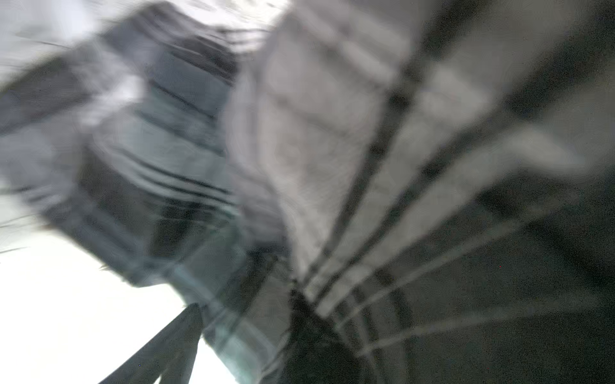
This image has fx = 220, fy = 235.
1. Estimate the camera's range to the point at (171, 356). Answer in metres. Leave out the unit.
0.075
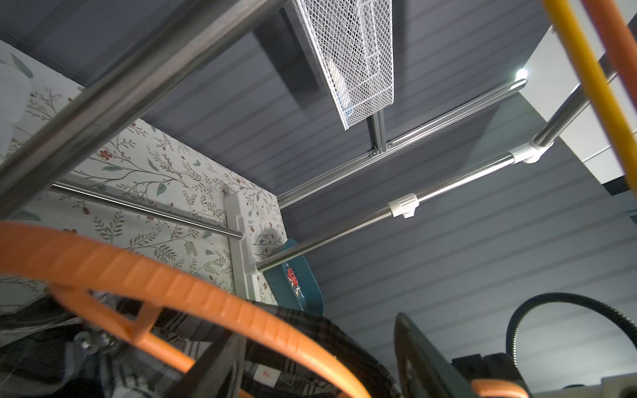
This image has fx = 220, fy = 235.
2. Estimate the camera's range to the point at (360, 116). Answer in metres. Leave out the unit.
0.437
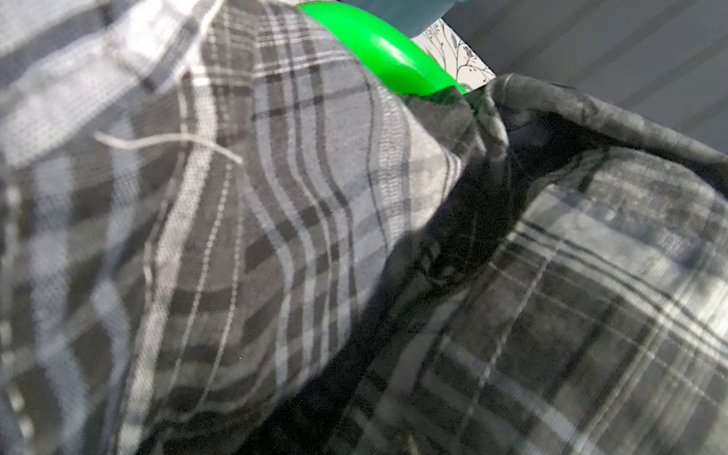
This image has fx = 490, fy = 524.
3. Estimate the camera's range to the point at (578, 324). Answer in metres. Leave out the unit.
0.120
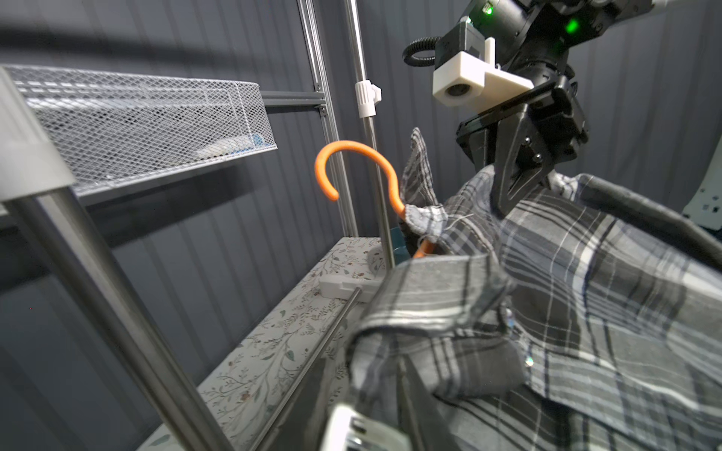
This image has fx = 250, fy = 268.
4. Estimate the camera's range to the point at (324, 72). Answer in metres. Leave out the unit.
0.768
